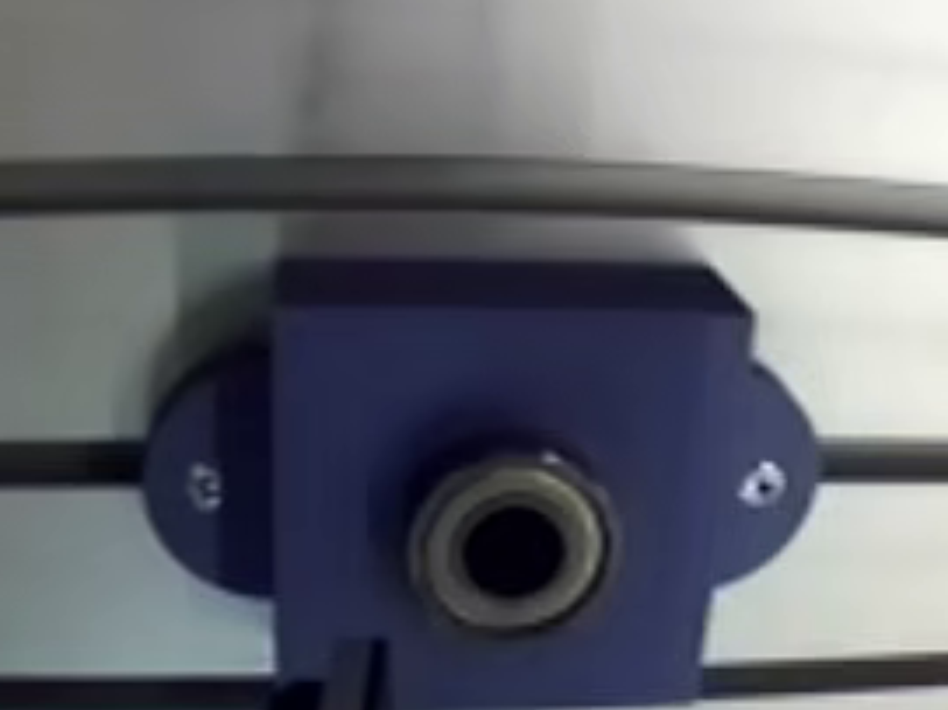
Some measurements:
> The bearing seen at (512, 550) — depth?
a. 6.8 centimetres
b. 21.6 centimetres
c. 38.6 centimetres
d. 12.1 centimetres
b
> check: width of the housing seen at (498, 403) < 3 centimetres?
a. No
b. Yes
a
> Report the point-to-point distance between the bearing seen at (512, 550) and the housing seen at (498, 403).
2.5 centimetres
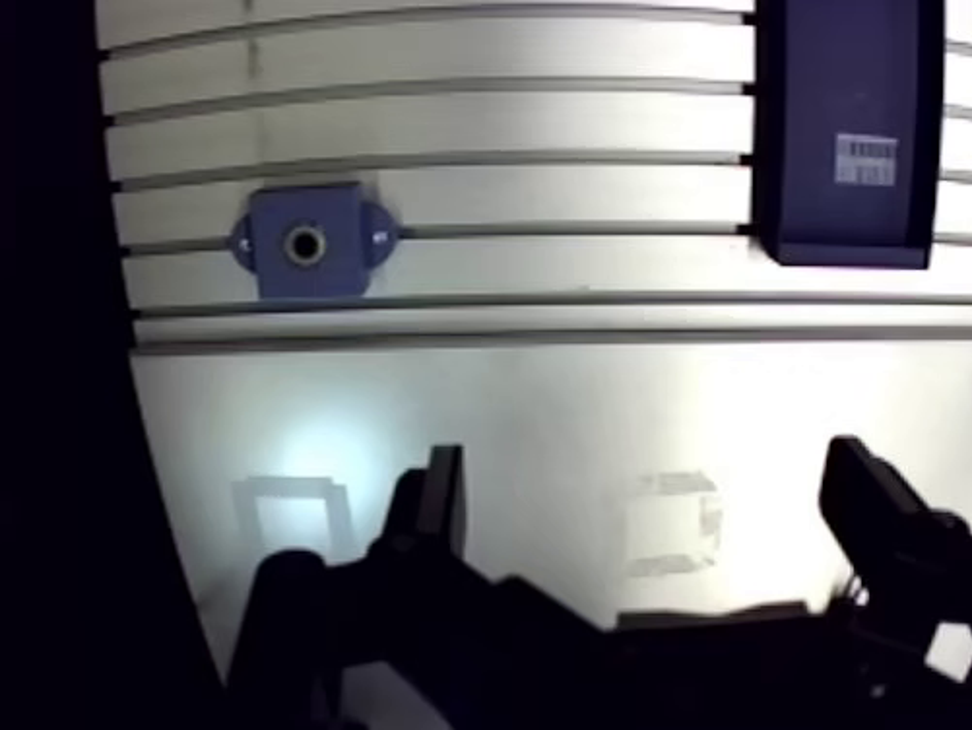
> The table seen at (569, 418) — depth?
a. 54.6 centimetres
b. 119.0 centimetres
a
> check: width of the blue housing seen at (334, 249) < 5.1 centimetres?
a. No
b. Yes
a
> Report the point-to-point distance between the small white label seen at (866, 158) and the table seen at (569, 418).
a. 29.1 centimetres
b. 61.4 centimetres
a
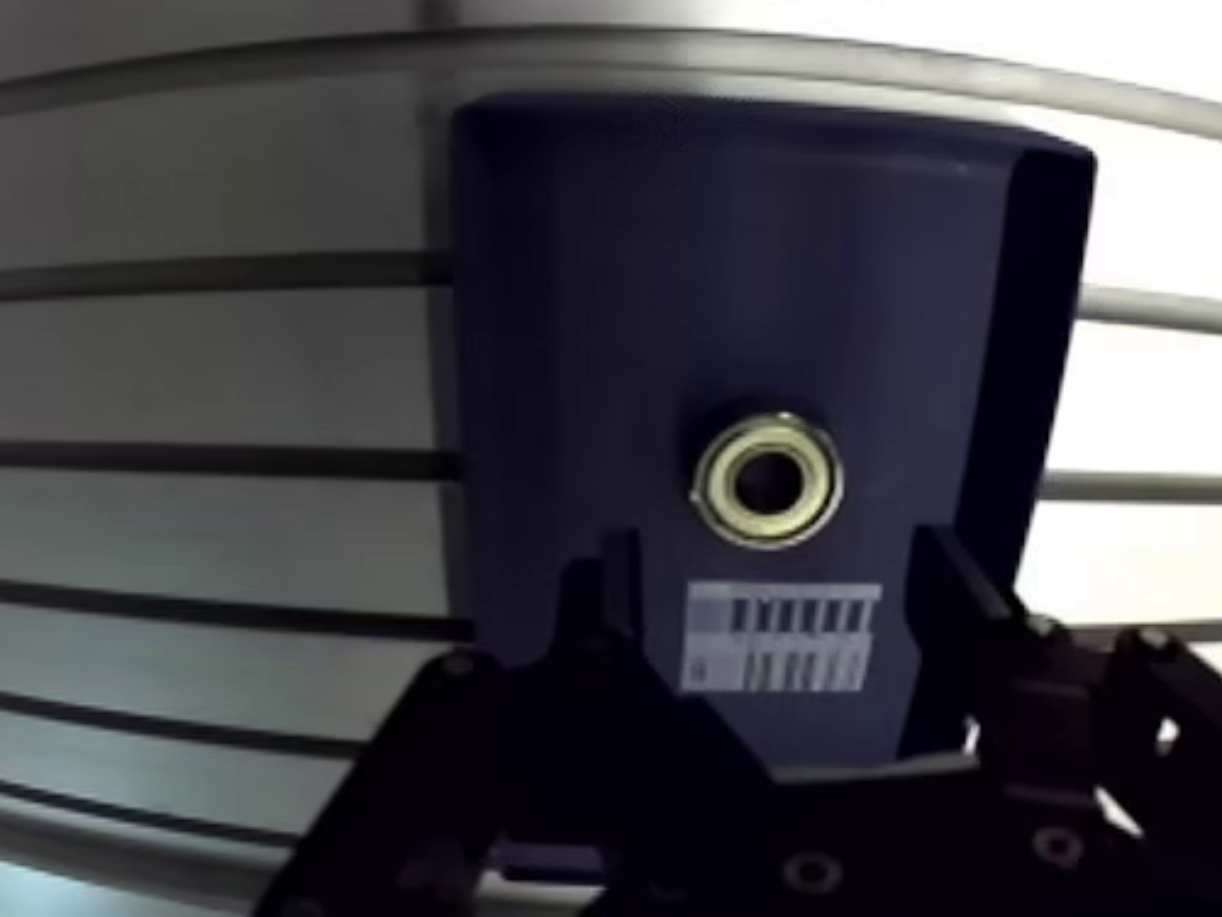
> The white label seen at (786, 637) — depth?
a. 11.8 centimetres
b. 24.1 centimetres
b
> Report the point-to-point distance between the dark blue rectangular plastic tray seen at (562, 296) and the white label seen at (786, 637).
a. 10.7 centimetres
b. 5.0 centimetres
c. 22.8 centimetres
a
